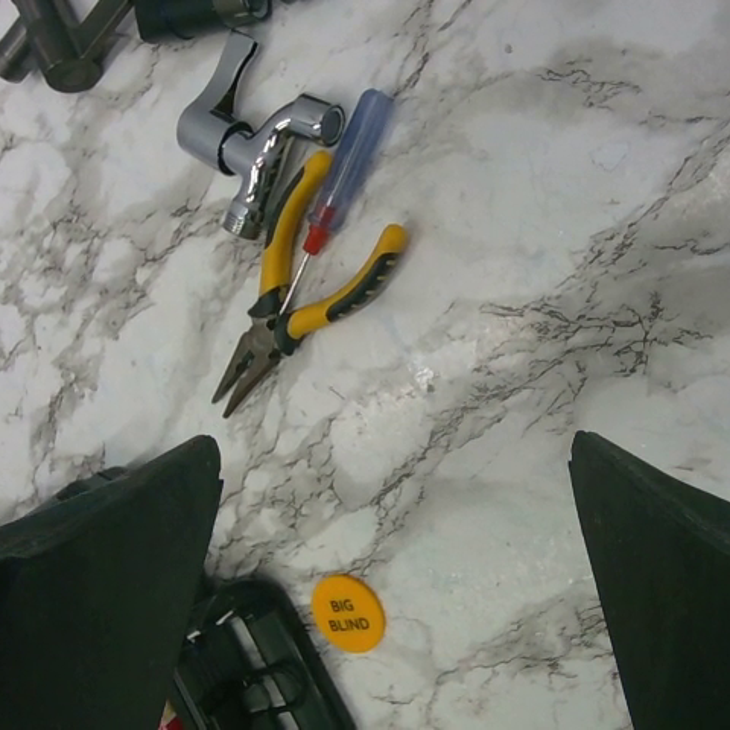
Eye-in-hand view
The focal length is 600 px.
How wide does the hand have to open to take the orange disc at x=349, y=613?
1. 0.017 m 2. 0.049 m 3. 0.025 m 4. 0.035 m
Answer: 2
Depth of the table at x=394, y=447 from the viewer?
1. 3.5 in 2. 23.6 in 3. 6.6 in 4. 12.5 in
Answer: 4
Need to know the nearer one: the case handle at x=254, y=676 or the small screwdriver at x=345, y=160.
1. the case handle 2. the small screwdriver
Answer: 2
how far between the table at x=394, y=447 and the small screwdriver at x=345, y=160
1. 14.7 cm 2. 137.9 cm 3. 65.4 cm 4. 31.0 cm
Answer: 1
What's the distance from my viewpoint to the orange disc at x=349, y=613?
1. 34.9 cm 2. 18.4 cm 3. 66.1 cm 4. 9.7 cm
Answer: 1
